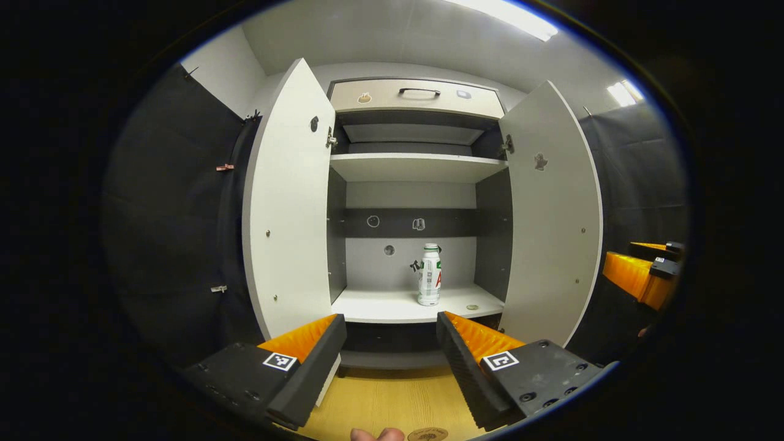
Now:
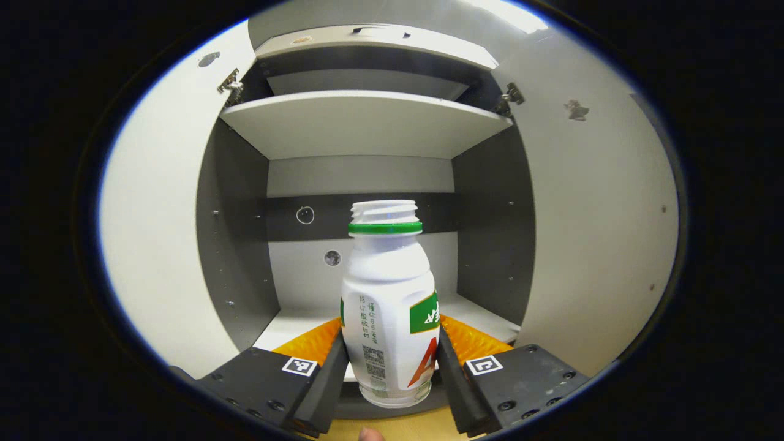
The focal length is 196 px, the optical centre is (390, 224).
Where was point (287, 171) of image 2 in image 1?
[359, 190]
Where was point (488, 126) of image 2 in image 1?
[492, 167]
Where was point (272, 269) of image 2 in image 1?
[346, 256]
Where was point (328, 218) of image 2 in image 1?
[389, 224]
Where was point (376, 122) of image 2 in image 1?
[420, 167]
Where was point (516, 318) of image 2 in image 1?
[502, 297]
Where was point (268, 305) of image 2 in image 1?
[341, 281]
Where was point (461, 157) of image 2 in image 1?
[480, 183]
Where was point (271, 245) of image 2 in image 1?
[347, 240]
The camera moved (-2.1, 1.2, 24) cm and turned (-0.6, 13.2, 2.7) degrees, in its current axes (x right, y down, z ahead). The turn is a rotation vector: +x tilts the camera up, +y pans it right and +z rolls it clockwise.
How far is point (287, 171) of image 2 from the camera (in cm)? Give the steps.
Same point in image 1: (359, 190)
Lens distortion: too large to triangulate
Depth ≈ 42.3 cm
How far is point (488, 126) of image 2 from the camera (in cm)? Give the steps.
Same point in image 1: (492, 167)
Lens distortion: too large to triangulate
Depth ≈ 30.2 cm
